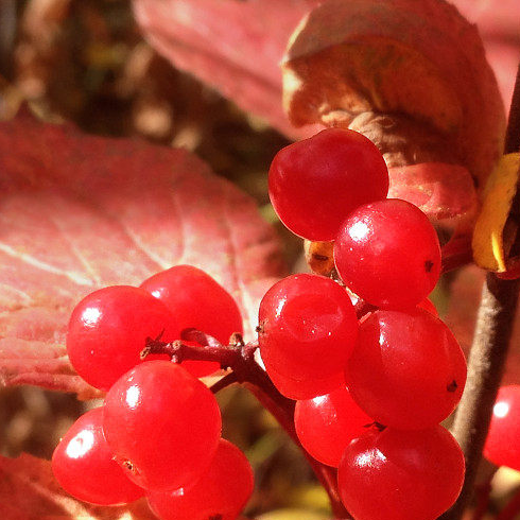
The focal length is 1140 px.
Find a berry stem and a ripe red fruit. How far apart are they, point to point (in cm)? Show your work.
Berry stem: at (257, 387), depth ≈ 10.0 cm
Ripe red fruit: at (161, 425), depth ≈ 8.7 cm
Gap in the image plane ≈ 0.7 cm
Depth gap = 10.0 - 8.7 = 1.3 cm
Distance = √(gap in the image plane² + depth gap²) = √(0.7² + 1.3²) = 1.5 cm
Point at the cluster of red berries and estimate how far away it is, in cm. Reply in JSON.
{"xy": [308, 358], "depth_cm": 8.4}
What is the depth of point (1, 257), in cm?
11.8
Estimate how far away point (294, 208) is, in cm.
9.0
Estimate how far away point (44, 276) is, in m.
0.117
